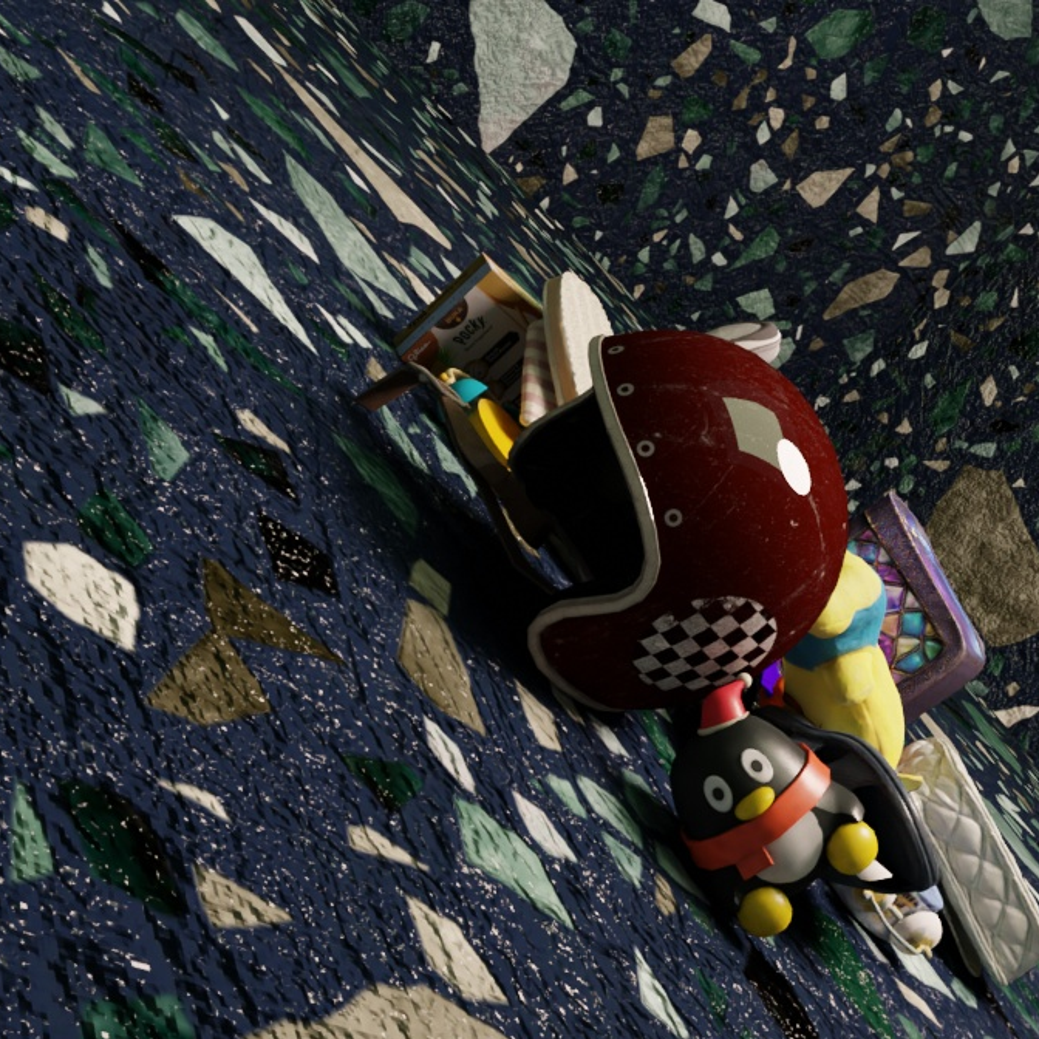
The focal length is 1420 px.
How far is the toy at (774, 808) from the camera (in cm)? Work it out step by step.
Opposite edges: (707, 695), (860, 876)
Physical span parallel to the image plane ≈ 13.4 cm
Apparent span = √((860 − 707)² + (876 − 695)²) = 237 px
Distance = focal length × physical span / apparent span = 1420 × 13.4 / 237 = 80.3 cm
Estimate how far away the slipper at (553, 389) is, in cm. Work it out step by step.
Opposite edges: (580, 277), (555, 555)
Physical span parallel to the image plane ≈ 21.5 cm
Apparent span = √((580 − 555)² + (555 − 277)²) = 279 px
Distance = focal length × physical span / apparent span = 1420 × 21.5 / 279 = 109.4 cm
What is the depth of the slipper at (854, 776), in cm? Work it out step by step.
Opposite edges: (753, 710), (937, 884)
Physical span parallel to the image plane ≈ 17.0 cm
Apparent span = √((937 − 753)² + (884 − 710)²) = 253 px
Distance = focal length × physical span / apparent span = 1420 × 17.0 / 253 = 95.4 cm
